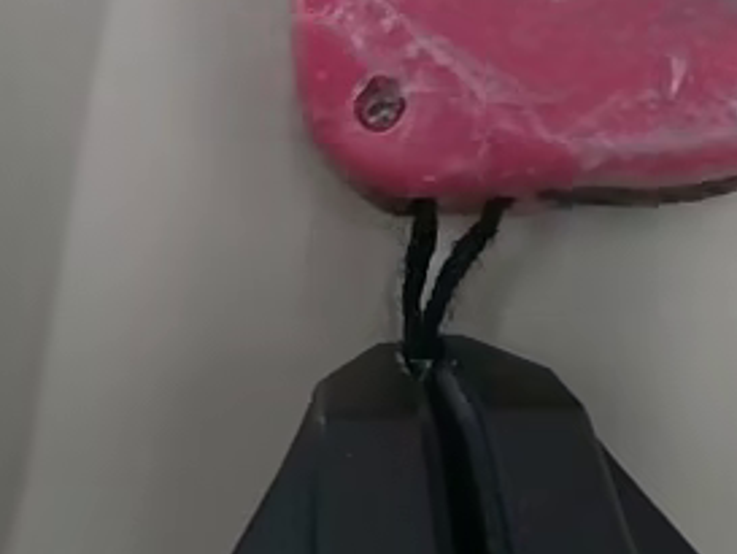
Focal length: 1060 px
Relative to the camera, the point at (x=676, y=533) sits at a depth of 7 centimetres.
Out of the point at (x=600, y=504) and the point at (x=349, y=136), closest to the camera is the point at (x=600, y=504).
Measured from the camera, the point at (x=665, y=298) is 10 centimetres away.
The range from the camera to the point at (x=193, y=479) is 10 centimetres.
